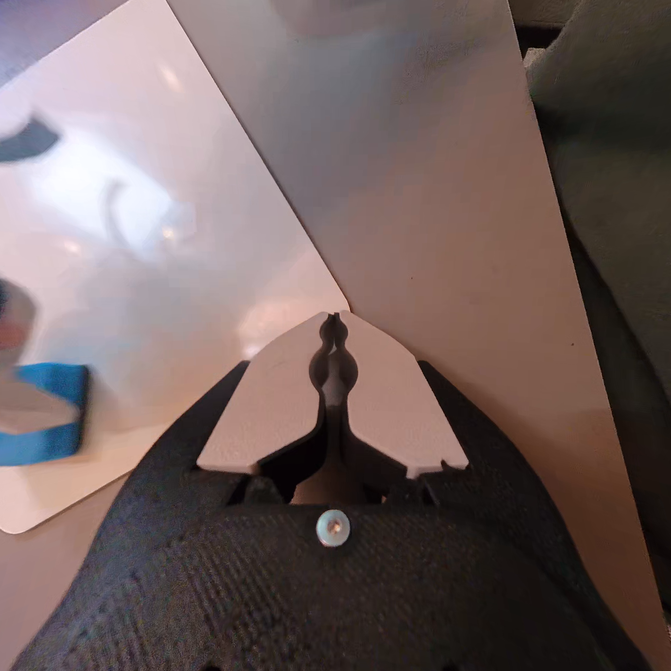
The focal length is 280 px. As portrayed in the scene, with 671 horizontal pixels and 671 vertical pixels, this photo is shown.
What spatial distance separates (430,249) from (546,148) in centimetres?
8.6

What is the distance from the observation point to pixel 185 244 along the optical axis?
0.567ft

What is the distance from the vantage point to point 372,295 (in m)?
0.149

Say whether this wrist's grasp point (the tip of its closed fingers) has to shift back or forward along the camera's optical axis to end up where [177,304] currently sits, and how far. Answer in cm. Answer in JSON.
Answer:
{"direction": "forward", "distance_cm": 2.1}

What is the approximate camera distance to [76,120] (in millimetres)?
207

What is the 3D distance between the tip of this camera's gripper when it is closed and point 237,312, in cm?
5.7

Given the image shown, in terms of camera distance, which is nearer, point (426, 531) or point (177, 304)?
point (426, 531)

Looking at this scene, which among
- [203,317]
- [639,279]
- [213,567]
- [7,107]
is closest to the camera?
[213,567]

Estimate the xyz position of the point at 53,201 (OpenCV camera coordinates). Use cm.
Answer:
(-19.6, -9.3, 19.6)

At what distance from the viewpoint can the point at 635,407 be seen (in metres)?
0.120

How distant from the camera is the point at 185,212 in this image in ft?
0.581

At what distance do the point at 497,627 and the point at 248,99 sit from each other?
10.19 inches

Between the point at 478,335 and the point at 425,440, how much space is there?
0.087m

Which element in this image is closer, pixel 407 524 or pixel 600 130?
pixel 407 524

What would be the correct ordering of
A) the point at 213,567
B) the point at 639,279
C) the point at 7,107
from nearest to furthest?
the point at 213,567 < the point at 639,279 < the point at 7,107

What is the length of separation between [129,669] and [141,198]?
223mm

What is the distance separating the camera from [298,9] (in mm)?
194

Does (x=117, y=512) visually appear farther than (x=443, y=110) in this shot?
No

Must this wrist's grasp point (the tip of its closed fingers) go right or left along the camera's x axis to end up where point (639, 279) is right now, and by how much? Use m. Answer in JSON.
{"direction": "right", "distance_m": 0.123}

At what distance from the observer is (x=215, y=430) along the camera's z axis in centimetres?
7.2

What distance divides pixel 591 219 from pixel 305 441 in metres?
0.162

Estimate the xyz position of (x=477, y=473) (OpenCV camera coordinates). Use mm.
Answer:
(32, 31, 63)

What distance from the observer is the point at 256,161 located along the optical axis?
176 millimetres

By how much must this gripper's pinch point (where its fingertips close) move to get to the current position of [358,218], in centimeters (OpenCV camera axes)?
(1.3, -5.7, 1.4)

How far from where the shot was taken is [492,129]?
0.156 meters

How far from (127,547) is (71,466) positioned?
157 mm

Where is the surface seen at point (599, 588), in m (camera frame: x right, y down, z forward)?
(0.105, 0.101, 0.112)
